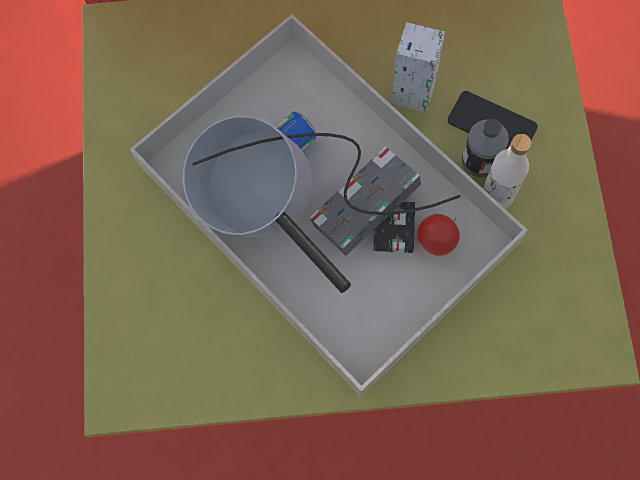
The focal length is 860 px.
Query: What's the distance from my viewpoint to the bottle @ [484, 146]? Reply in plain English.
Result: Measured from the camera, the bottle @ [484, 146] is 1.50 meters away.
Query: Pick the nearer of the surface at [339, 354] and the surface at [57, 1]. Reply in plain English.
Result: Depth-wise, of the surface at [339, 354] and the surface at [57, 1], the nearer is the surface at [339, 354].
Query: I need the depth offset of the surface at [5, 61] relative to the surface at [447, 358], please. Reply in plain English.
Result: The front-to-back separation from the surface at [447, 358] back to the surface at [5, 61] is 1.00 meters.
